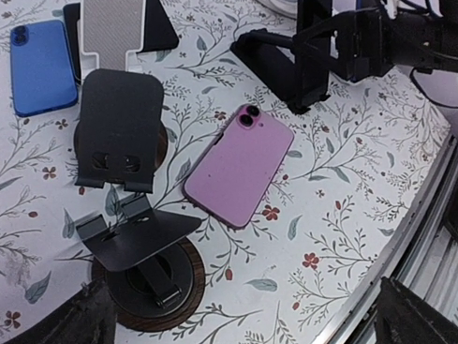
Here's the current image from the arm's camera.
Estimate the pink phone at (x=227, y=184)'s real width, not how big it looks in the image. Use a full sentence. Edge to edge, the pink phone at (x=227, y=184) spans 7.0 cm.
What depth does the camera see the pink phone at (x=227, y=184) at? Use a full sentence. The range from the camera to the pink phone at (x=227, y=184) is 30.5 cm.
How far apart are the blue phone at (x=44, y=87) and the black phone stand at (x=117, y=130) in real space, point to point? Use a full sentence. The distance of the blue phone at (x=44, y=87) from the black phone stand at (x=117, y=130) is about 12.0 cm.
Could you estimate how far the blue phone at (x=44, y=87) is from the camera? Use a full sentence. The blue phone at (x=44, y=87) appears at a camera distance of 28.8 cm.
